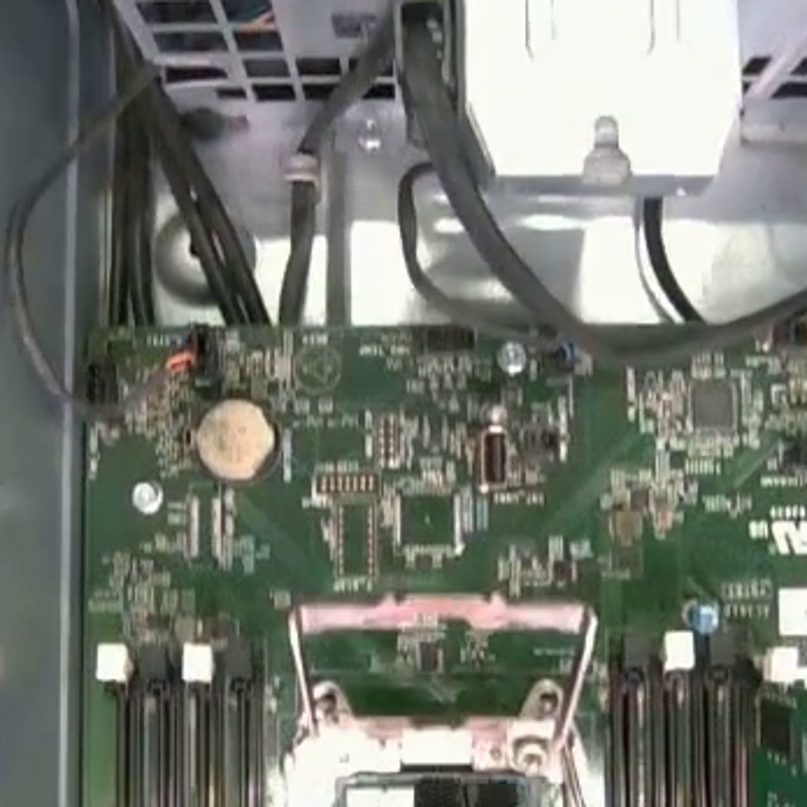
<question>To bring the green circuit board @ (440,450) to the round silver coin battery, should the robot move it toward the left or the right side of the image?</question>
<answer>left</answer>
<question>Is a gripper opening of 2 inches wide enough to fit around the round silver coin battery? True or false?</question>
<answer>True.</answer>
